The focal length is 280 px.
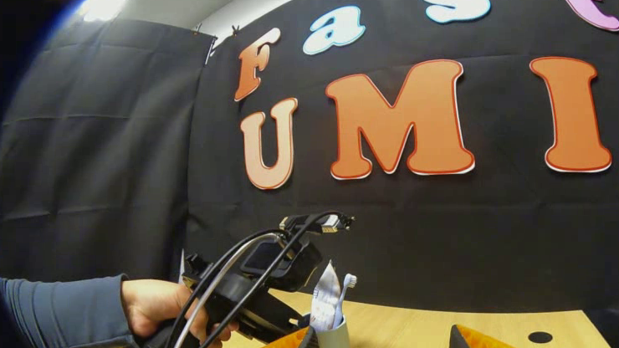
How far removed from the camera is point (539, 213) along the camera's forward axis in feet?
1.193

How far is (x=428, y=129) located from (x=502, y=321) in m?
0.496

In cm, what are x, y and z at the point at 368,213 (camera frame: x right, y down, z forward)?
(13.7, 10.5, 61.2)

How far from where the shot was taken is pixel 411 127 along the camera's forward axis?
536 mm

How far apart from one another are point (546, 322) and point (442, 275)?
10.84 inches

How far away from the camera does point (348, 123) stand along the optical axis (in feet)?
2.102

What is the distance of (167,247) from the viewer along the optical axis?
0.918 metres

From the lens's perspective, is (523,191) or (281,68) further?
(281,68)

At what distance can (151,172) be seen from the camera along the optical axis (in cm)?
92.9

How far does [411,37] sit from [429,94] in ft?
0.672

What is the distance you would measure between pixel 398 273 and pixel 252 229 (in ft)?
1.712

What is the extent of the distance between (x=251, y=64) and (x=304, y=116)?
461mm

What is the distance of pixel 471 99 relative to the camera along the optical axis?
454 millimetres

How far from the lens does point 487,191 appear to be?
43.5cm

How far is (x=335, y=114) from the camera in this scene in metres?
0.674

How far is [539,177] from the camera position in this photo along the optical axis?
36.6 centimetres

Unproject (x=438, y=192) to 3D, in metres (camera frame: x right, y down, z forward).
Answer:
(0.261, 0.039, 0.502)

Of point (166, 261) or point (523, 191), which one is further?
point (166, 261)

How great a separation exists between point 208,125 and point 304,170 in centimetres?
57.0

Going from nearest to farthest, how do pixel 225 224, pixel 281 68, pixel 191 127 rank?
pixel 281 68
pixel 225 224
pixel 191 127

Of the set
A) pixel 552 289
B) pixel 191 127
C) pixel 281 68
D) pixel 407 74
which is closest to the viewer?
pixel 552 289

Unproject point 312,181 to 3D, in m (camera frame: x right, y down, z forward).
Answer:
(0.007, 0.024, 0.720)

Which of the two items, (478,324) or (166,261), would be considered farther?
(166,261)
